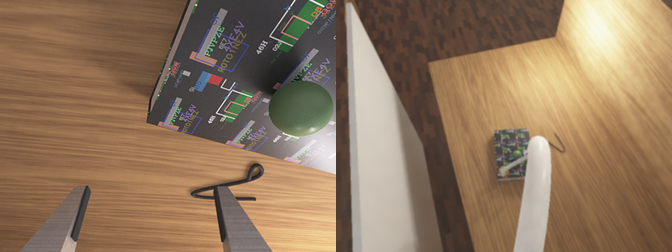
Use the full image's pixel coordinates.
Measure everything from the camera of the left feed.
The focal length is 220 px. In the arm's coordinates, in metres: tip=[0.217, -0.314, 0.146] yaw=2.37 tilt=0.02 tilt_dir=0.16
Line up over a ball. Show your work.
Ball: at (301, 108)
Spot straight below the gripper: (159, 95)
Gap right in the picture ≈ 0.093 m
Gap up in the picture ≈ 0.015 m (measured parallel to the ground, though from here the point appears below the landing spot)
Picture right, in the arm's axes = (cos(yaw), sin(yaw)) = (cos(2.37), sin(2.37)) = (-0.717, 0.697)
Picture up, in the arm's axes = (-sin(yaw), cos(yaw)) = (-0.697, -0.717)
Move = gap right × picture right + gap up × picture up = 0.093 × (-0.717, 0.697) + 0.015 × (-0.697, -0.717) = (-0.077, 0.054) m
Goal = tip + move = (0.217, -0.314) + (-0.077, 0.054) = (0.140, -0.260) m
Length of the move = √((-0.077)² + 0.054²) = 0.094 m
Lined up to begin with (within 0.02 m)? 0.094 ≥ 0.02, so no
